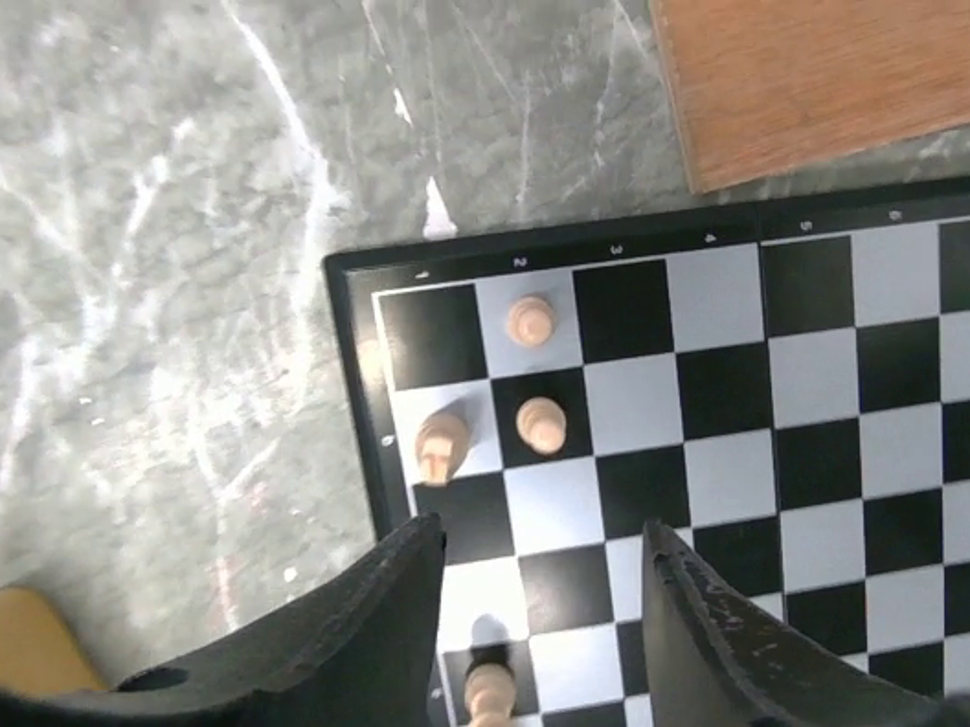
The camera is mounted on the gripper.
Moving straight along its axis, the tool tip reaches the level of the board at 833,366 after 11.7 cm.
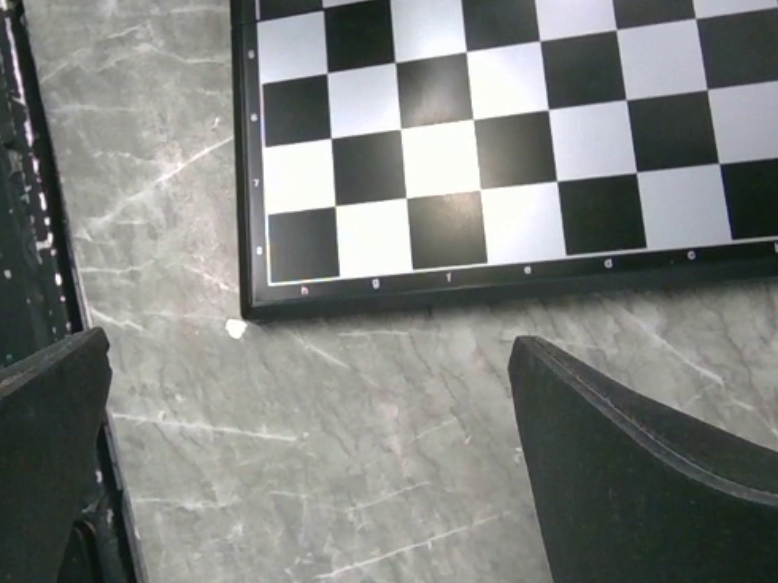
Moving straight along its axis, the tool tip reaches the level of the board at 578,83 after 16.5 cm.
